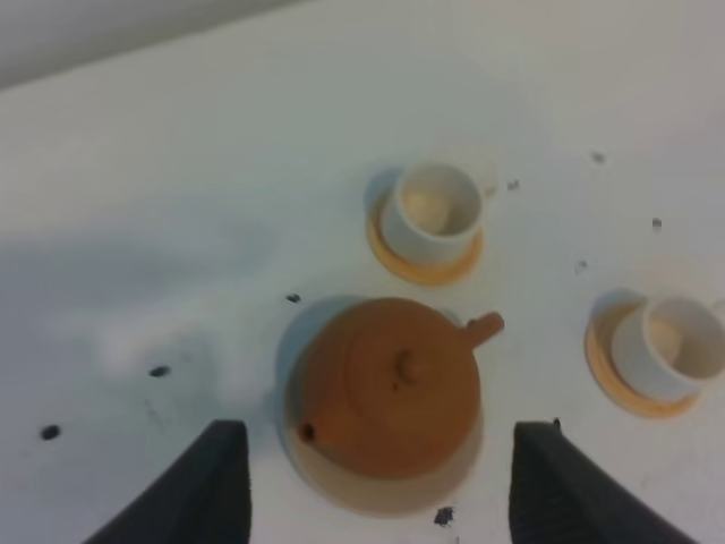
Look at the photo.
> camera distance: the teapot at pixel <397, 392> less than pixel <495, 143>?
yes
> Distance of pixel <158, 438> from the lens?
34.2 cm
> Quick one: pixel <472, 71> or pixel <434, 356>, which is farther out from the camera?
pixel <472, 71>
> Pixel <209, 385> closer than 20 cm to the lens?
no
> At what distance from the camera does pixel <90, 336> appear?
35.8 cm
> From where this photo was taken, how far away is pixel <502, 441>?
37.5 cm
